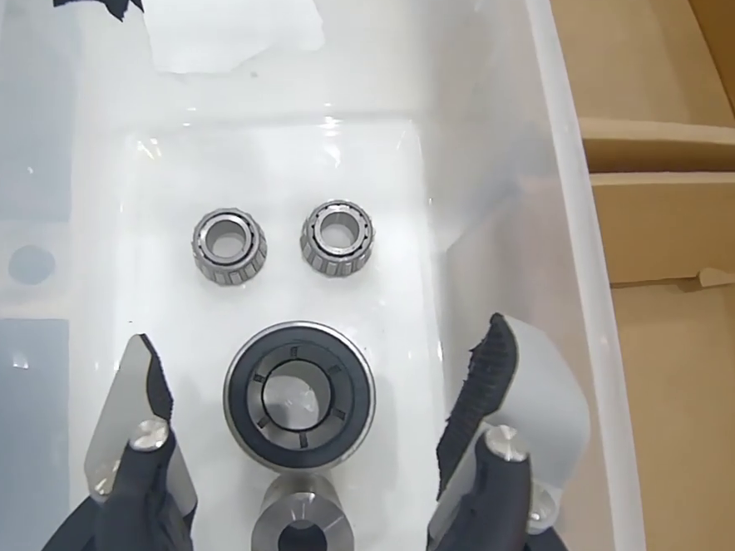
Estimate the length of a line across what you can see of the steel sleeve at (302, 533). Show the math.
Physical span ≈ 3.6 cm
Edge pixels: (252, 533), (352, 533)
Apparent span = 352 − 252 = 100 px
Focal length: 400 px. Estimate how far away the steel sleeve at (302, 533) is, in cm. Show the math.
Depth = focal length × physical span ÷ apparent span = 400 × 3.6 ÷ 100 = 14.4 cm
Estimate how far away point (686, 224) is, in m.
0.166
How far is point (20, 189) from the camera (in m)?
0.140
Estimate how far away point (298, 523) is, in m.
0.145
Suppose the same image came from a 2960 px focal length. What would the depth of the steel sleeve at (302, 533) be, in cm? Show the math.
Depth = focal length × physical span ÷ apparent span = 2960 × 3.6 ÷ 100 = 106.6 cm
